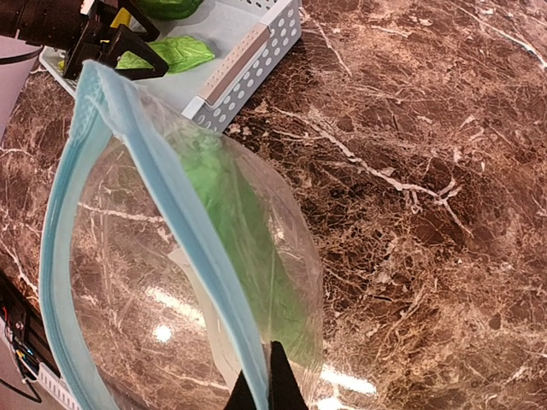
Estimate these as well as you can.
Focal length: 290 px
camera range to the spot at pixel [310, 206]	263 millimeters.
closest between the spot at pixel [213, 59] and the spot at pixel [210, 395]	The spot at pixel [210, 395].
sensor-to-spot at pixel [440, 29] distance	252 millimeters.
